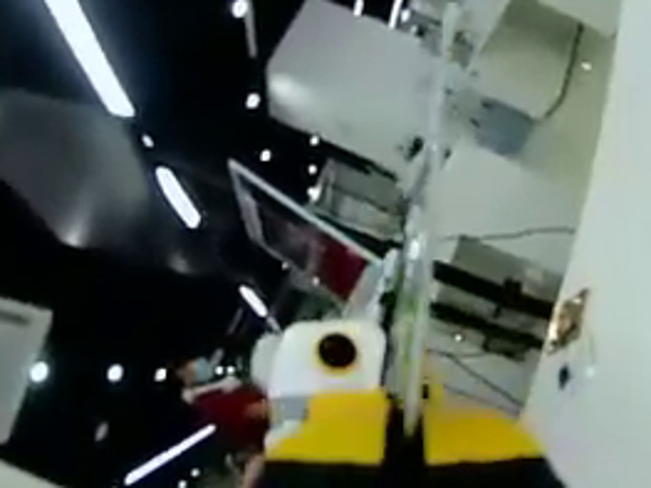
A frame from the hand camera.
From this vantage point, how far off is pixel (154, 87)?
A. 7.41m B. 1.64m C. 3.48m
C.
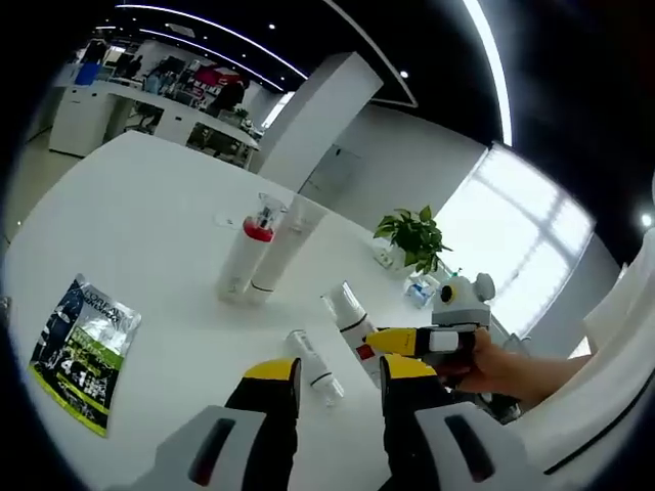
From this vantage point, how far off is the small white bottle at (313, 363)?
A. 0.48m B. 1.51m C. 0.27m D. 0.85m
C.
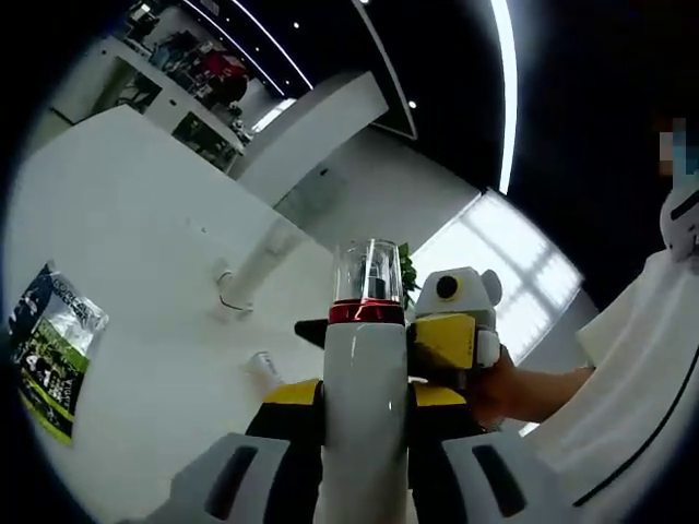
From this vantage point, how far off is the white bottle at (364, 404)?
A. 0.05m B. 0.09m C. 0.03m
B.
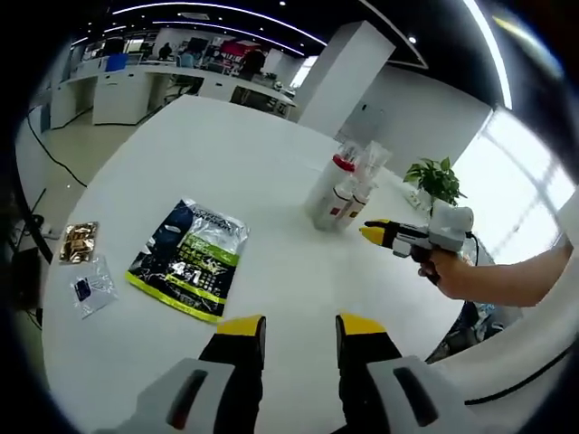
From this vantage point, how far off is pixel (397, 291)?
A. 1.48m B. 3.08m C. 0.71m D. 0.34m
D.
